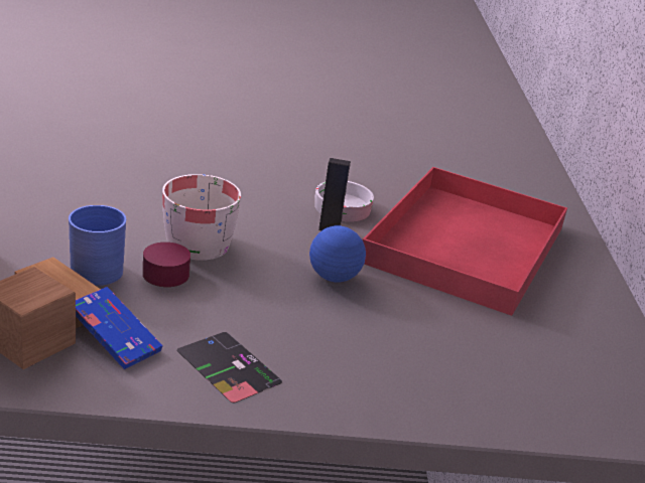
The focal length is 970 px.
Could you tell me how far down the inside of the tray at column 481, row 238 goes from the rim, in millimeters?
27
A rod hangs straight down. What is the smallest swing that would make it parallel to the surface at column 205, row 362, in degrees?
90
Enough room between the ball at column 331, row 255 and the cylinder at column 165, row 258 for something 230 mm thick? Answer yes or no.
No
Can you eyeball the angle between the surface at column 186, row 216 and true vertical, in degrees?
3
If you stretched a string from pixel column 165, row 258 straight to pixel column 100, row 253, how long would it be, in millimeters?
65
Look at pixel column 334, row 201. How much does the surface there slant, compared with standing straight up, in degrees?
0
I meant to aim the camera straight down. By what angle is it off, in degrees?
60
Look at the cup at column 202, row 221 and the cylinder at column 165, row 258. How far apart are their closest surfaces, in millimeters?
10
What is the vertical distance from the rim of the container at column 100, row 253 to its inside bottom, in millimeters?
57
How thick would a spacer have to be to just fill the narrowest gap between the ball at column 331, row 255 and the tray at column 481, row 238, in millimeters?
17
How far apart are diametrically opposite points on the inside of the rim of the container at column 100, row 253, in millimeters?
50
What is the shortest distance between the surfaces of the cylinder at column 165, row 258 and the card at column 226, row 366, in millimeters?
86
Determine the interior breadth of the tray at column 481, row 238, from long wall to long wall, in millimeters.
165
